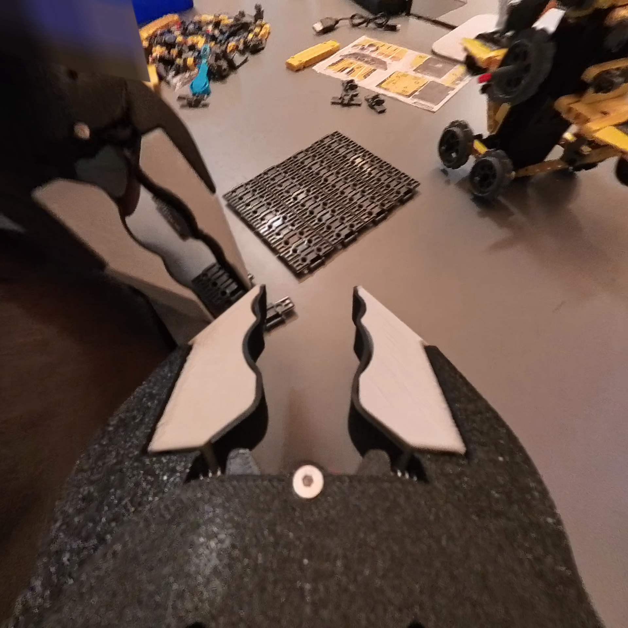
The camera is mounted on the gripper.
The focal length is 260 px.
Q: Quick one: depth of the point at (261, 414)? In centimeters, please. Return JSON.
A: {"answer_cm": 7.4}
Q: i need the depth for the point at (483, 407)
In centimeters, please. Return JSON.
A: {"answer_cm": 7.2}
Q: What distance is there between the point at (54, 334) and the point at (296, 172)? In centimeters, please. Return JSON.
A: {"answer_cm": 23.4}
